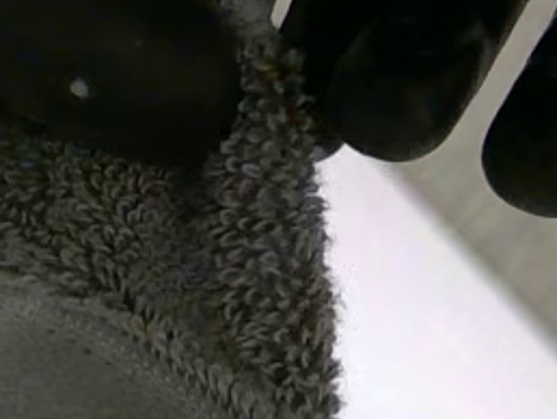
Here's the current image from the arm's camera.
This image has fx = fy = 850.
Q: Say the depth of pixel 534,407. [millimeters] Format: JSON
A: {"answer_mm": 562}
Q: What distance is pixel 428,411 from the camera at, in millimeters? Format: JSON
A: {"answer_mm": 521}
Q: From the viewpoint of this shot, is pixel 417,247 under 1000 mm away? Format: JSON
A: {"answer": true}
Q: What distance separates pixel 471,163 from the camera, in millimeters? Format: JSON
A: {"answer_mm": 667}
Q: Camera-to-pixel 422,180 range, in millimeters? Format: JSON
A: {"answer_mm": 698}
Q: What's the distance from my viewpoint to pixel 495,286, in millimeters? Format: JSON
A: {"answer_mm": 647}
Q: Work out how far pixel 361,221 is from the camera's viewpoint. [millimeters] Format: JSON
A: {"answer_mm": 634}
